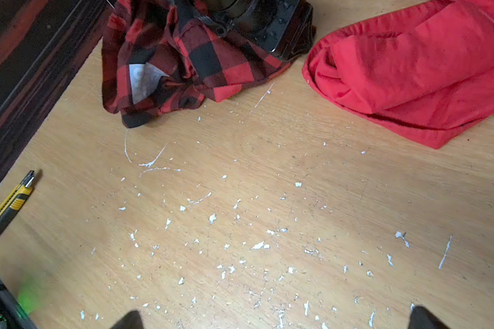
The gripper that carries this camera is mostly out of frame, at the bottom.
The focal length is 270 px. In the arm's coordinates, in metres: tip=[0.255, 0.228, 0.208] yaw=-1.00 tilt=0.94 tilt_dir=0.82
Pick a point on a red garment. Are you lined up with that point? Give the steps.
Red garment: at (433, 65)
Spot straight below the gripper: (331, 307)
Gap right in the picture ≈ 0.122 m
Gap up in the picture ≈ 0.194 m
Picture right, in the arm's axes = (cos(yaw), sin(yaw)) = (cos(-1.00), sin(-1.00)) = (0.540, -0.841)
Picture up, in the arm's axes = (-sin(yaw), cos(yaw)) = (0.841, 0.540)
Move = gap right * picture right + gap up * picture up = 0.122 * (0.540, -0.841) + 0.194 * (0.841, 0.540) = (0.229, 0.002) m
New position = tip + move = (0.255, 0.228) + (0.229, 0.002) = (0.484, 0.230) m
Length of the move = sqrt(0.229^2 + 0.002^2) = 0.229 m
Lined up (within 0.02 m)? 0.229 >= 0.02, so no
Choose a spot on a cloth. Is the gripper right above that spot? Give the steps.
Cloth: at (172, 65)
Spot straight below the gripper: (331, 307)
Gap right in the picture ≈ -0.195 m
Gap up in the picture ≈ 0.305 m
Picture right, in the arm's axes = (cos(yaw), sin(yaw)) = (cos(-1.00), sin(-1.00)) = (0.540, -0.841)
Picture up, in the arm's axes = (-sin(yaw), cos(yaw)) = (0.841, 0.540)
Move = gap right * picture right + gap up * picture up = -0.195 * (0.540, -0.841) + 0.305 * (0.841, 0.540) = (0.151, 0.329) m
New position = tip + move = (0.255, 0.228) + (0.151, 0.329) = (0.406, 0.557) m
Length of the move = sqrt(0.151^2 + 0.329^2) = 0.362 m
Lined up (within 0.02 m)? 0.362 >= 0.02, so no
